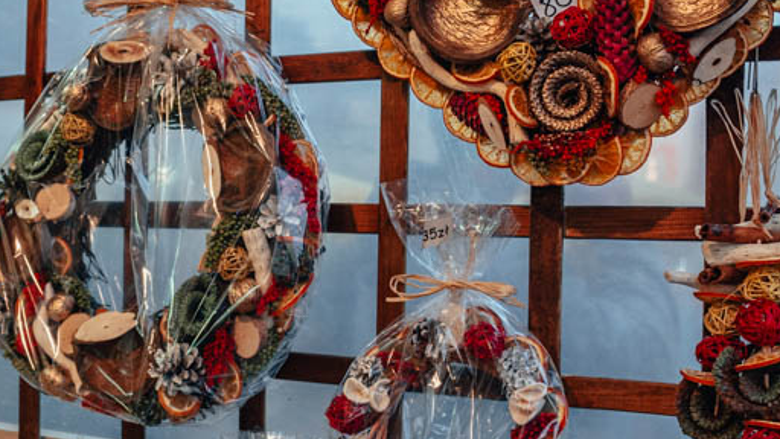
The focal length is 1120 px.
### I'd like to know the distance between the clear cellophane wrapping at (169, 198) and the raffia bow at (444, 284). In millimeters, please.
280 millimeters

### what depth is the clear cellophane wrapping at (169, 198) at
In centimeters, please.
105.3 centimeters

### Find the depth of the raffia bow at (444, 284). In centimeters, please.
94.8 centimeters

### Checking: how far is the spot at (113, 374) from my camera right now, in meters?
1.003 meters

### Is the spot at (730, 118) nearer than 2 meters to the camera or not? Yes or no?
yes

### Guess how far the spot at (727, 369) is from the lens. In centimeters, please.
84.4 centimeters

